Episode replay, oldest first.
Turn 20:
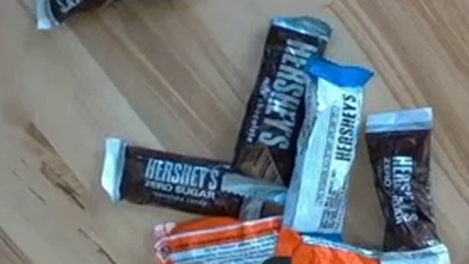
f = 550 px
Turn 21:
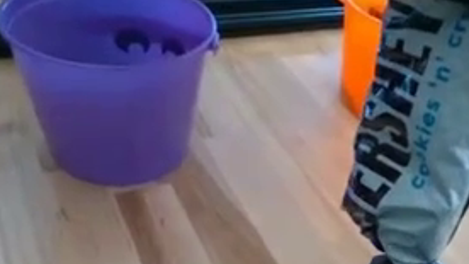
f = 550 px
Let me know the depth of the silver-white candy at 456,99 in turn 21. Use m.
The distance between the lens and the silver-white candy at 456,99 in turn 21 is 0.086 m.

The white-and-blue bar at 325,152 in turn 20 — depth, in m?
From where the picture was taken, the white-and-blue bar at 325,152 in turn 20 is about 0.248 m away.

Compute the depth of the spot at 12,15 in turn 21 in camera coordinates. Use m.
Seen from the camera, the spot at 12,15 in turn 21 lies at a depth of 0.447 m.

